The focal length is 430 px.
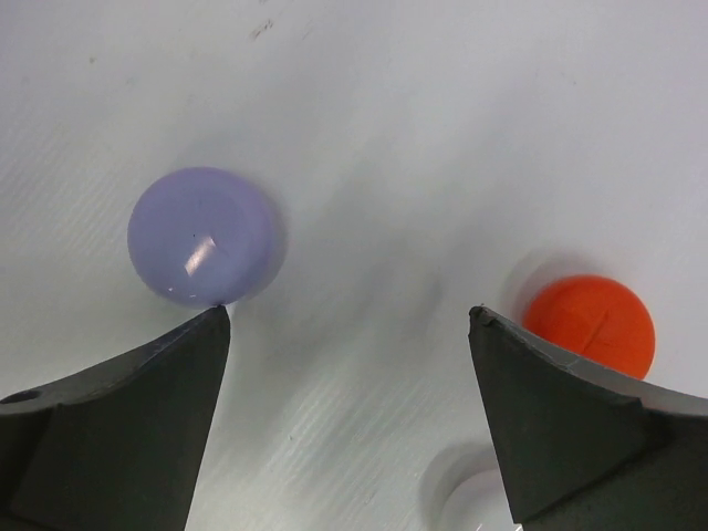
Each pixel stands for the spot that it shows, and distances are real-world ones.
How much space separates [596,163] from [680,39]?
6.5 cm

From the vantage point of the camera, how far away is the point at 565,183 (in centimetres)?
17.5

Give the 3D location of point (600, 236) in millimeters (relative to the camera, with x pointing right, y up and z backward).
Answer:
(101, 13, -176)

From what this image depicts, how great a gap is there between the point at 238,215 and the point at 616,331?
0.144 meters

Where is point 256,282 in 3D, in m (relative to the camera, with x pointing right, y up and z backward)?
(-0.037, -0.006, -0.162)

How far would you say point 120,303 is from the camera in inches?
6.18

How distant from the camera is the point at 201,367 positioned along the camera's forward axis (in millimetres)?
123

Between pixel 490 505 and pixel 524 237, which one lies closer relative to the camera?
pixel 490 505

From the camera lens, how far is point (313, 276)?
16.4 cm

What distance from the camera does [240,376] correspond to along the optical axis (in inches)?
6.33

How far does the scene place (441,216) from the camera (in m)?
0.169

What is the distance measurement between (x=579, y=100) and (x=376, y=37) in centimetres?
8.7

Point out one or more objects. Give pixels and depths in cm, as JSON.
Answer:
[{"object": "round orange case", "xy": [589, 323], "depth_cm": 15.4}, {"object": "round purple case", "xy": [202, 235], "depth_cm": 16.0}]

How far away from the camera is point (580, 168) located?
0.575 ft

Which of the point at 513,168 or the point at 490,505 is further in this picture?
the point at 513,168

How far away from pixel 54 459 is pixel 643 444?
8.5 cm

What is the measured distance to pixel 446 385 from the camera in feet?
0.552
